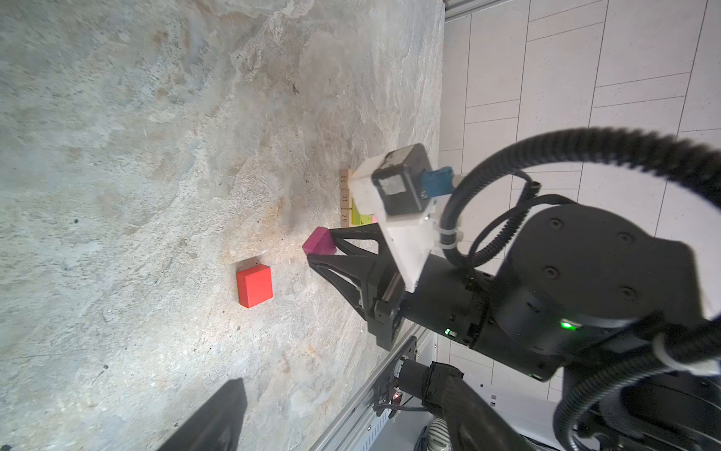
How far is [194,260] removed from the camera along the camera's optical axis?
8.24 inches

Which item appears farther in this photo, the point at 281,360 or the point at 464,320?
the point at 281,360

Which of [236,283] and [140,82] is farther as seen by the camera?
[236,283]

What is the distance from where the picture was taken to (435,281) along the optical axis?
20.6 centimetres

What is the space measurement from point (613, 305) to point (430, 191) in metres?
0.094

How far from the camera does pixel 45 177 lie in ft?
0.455

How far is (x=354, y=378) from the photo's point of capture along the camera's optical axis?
44.2 cm

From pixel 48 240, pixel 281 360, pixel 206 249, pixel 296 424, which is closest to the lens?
pixel 48 240

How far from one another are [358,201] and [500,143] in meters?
0.667

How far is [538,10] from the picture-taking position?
64.3 cm

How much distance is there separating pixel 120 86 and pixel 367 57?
0.326 metres

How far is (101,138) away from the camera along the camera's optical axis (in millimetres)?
158

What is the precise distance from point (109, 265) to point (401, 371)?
1.765ft

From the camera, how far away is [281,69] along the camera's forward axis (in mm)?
273

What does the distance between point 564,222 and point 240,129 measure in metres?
0.245

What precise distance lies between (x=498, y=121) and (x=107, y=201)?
2.567 feet

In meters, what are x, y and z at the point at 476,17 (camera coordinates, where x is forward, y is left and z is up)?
(0.703, -0.284, 0.478)

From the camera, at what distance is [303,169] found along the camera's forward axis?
12.13 inches

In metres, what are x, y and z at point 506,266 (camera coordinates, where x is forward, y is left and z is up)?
(0.143, -0.076, -0.021)

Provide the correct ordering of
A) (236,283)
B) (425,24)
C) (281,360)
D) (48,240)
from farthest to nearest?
(425,24) > (281,360) > (236,283) > (48,240)

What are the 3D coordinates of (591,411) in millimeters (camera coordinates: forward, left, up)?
(161, -136, -103)

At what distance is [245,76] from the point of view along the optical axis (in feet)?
0.787

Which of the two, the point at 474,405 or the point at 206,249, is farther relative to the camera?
the point at 206,249
